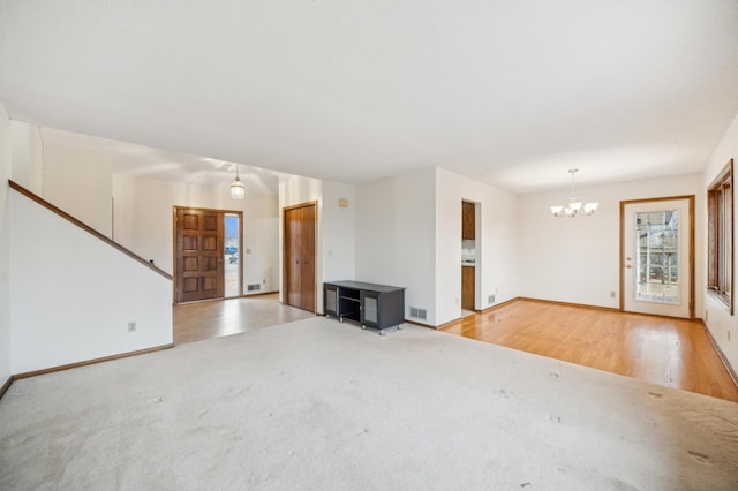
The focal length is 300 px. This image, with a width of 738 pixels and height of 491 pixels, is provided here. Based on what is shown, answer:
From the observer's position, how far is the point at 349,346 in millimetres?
3809

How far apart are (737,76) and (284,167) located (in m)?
4.49

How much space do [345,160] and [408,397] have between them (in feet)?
9.73

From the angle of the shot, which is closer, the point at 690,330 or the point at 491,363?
the point at 491,363

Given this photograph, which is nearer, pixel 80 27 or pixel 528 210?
pixel 80 27

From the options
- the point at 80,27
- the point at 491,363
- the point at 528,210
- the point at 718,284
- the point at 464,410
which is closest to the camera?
the point at 80,27

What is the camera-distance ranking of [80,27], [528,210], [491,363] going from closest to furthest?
[80,27]
[491,363]
[528,210]

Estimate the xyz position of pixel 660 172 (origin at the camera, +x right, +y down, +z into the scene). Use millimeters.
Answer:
(4686, -1178, 4840)

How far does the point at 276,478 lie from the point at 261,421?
23.7 inches

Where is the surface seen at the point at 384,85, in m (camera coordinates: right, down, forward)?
(0.11, -1.16, 2.19)

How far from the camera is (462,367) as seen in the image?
315 cm

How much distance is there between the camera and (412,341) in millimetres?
3959

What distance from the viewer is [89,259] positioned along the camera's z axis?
3227 mm

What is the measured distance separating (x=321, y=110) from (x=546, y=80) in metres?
1.72

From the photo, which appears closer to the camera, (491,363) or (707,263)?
(491,363)

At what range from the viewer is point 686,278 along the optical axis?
199 inches

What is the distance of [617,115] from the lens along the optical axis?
8.88ft

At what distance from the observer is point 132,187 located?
603 cm

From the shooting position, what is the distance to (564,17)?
1539mm

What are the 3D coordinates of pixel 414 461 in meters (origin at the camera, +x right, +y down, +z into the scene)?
(0.27, 1.28, 1.78)

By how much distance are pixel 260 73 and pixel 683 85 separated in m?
3.03

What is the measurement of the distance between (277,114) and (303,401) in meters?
2.46

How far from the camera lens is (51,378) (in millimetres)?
2844
